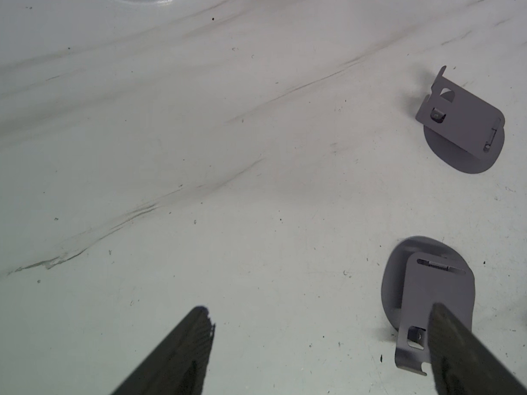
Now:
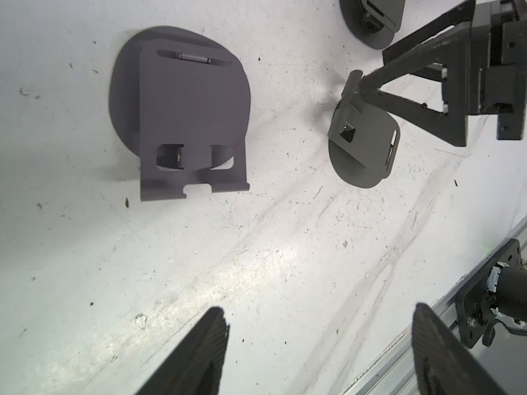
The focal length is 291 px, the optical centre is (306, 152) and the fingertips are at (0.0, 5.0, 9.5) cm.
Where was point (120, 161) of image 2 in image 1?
[382, 326]
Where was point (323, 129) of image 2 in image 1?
out of view
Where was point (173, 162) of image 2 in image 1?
[415, 339]
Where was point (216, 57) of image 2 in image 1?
[453, 266]
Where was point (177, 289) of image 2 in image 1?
out of view
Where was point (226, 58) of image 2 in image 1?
[460, 267]
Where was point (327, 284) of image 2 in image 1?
out of view
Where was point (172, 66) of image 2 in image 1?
[425, 271]
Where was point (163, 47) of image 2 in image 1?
[421, 257]
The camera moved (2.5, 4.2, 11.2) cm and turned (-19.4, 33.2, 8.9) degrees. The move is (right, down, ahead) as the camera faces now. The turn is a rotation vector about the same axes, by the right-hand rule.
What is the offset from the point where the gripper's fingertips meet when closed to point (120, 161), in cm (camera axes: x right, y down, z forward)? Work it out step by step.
Same point in image 1: (382, 326)
Lens distortion: small
Without the rotation = (382, 326) rotated by (19.4, -33.2, -8.9) degrees = (225, 210)
Parallax in x = 225 − 120 = 105 px
Pixels from centre = 225 − 306 = -81 px
Depth = (focal length × move right − pixels from centre × move ahead) / parallax = (291 × 2.5 − (-81) × 11.2) / 105 = (727.5 − (-907.2)) / 105 = 1634.7 / 105 = 15.6 cm
Right of the camera = (x − centre x) × depth / focal length = (120 − 306) × 15.6 / 291 = -10.0 cm
Down from the camera = (y − centre y) × depth / focal length = (161 − 152) × 15.6 / 291 = 0.5 cm
From the fingertips = (right, down, depth) − fingertips = (-10.0, 0.5, 15.6) − (0.0, 5.0, 9.5) = (-10.0, -4.5, 6.1) cm
Would closing now pinch that exact spot? no
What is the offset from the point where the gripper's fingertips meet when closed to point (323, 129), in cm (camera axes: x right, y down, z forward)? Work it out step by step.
Same point in image 1: out of view, so can't triangulate
Depth by eye ≈ 24.9 cm
Right of the camera = (x − centre x) × depth / focal length = (323 − 306) × 24.9 / 291 = 1.5 cm
Down from the camera = (y − centre y) × depth / focal length = (129 − 152) × 24.9 / 291 = -2.0 cm
From the fingertips = (right, down, depth) − fingertips = (1.5, -2.0, 24.9) − (0.0, 5.0, 9.5) = (1.5, -7.0, 15.4) cm
Would closing now pinch that exact spot? no
